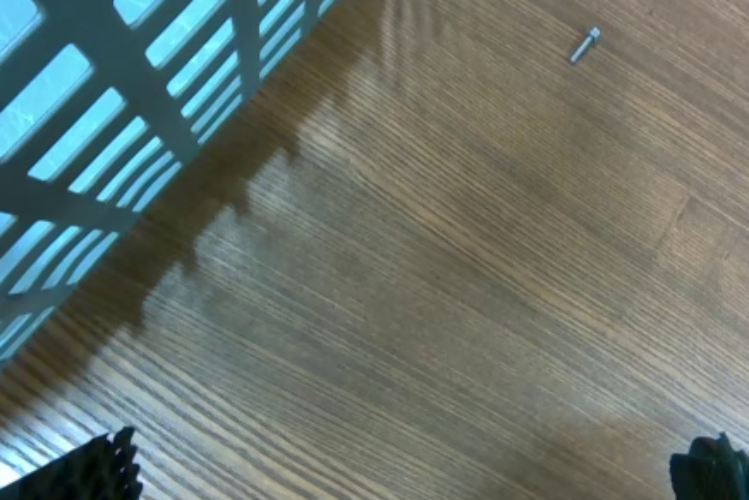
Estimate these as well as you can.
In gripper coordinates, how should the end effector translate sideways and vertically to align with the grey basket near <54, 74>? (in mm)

left: 62 millimetres; up: 61 millimetres

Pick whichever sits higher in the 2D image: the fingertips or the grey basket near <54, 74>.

the grey basket near <54, 74>

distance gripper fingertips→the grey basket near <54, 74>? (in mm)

about 93 millimetres

